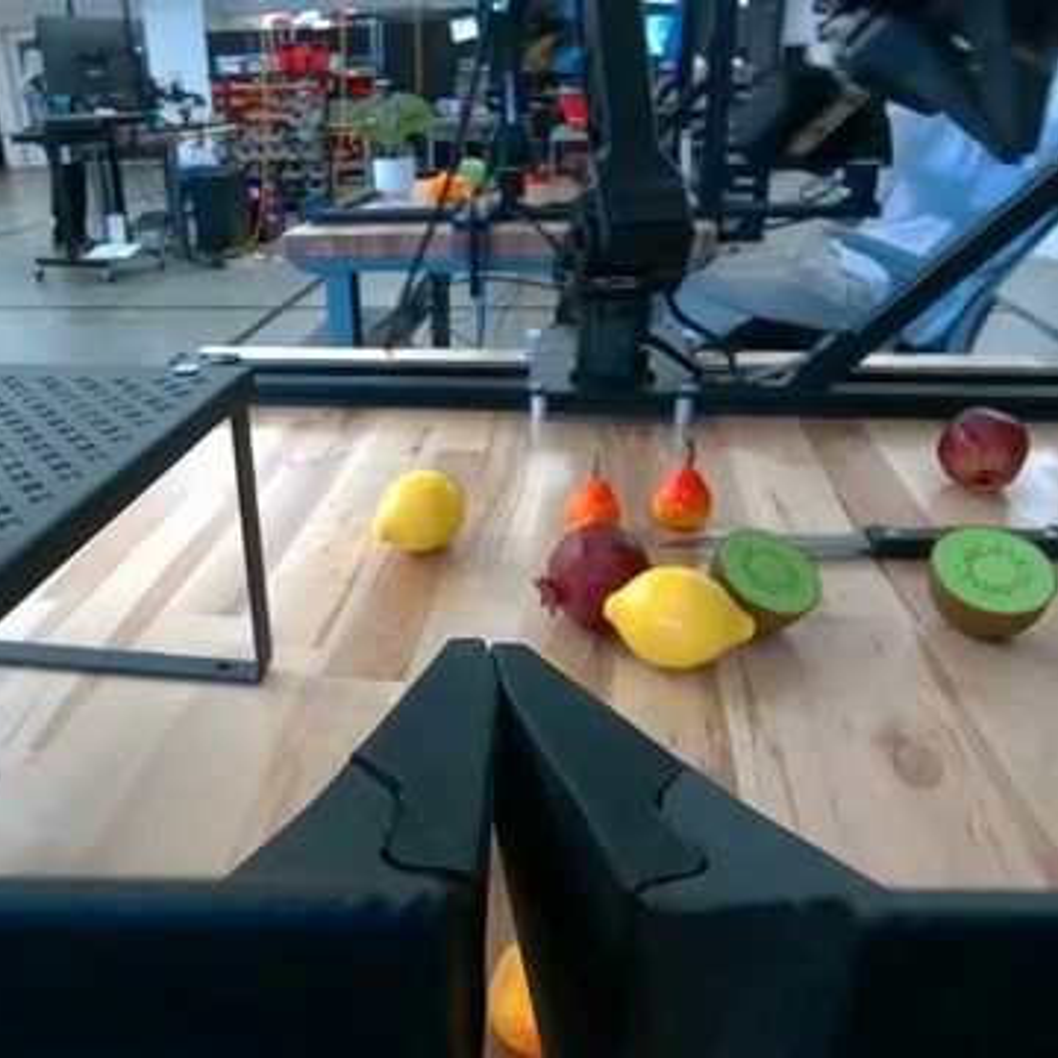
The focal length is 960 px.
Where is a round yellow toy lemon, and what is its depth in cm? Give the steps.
Position in the image: (677, 618)
Edge pixels: (646, 573), (711, 660)
Span in the image = √((711 - 646)² + (660 - 573)²) = 109 px
Actual span ≈ 4.5 cm
Distance from the camera = focal length · actual span / span in the image = 960 · 4.5 / 109 = 39.6 cm
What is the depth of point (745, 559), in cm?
43.0
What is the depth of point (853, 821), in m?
0.326
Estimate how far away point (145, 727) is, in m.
0.393
